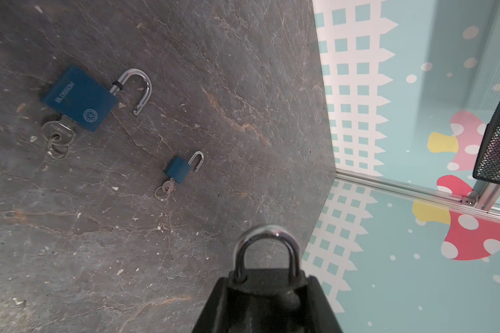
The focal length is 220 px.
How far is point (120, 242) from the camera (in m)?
0.23
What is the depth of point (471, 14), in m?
0.39
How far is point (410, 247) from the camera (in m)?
0.67
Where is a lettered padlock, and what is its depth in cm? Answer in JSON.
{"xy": [77, 96], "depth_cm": 17.1}
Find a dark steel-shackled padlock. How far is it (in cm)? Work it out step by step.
Pixel: (267, 322)
Opposite edges: (227, 286), (304, 286)
Size in the image = 304 - 227 = 77 px
Actual size ≈ 3.0 cm
Depth = focal length * actual size / size in the image = 220 * 3.0 / 77 = 8.6 cm
